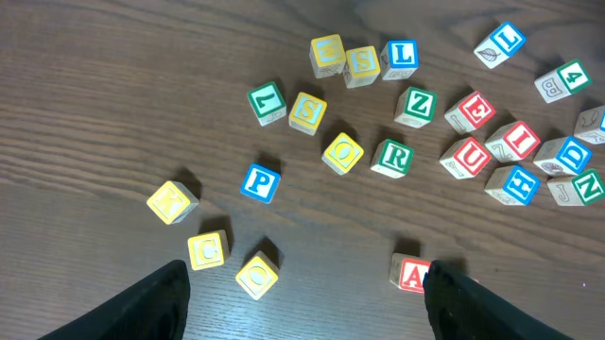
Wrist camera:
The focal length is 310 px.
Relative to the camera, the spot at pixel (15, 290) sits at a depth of 30.1 cm.
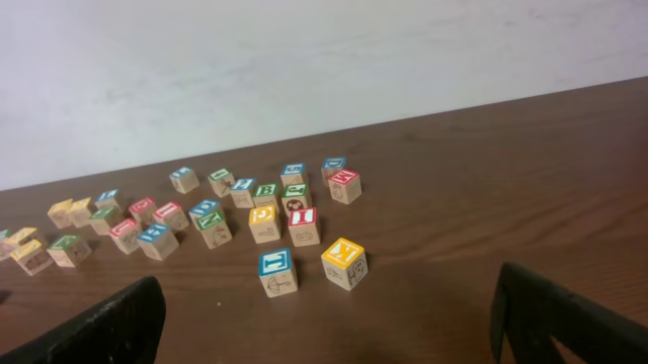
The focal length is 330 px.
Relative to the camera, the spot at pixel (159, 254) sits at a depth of 38.7 cm.
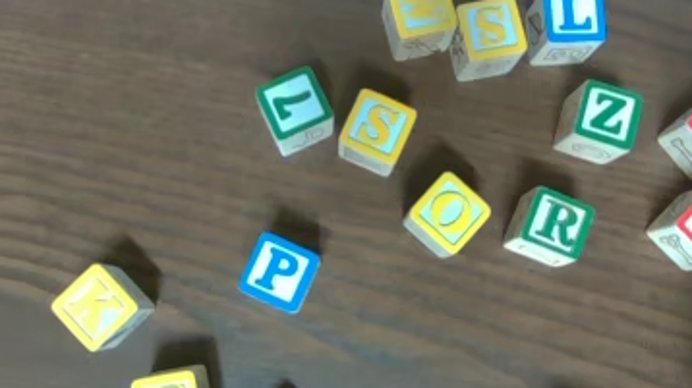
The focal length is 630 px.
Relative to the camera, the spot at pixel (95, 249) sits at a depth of 32.3 cm.
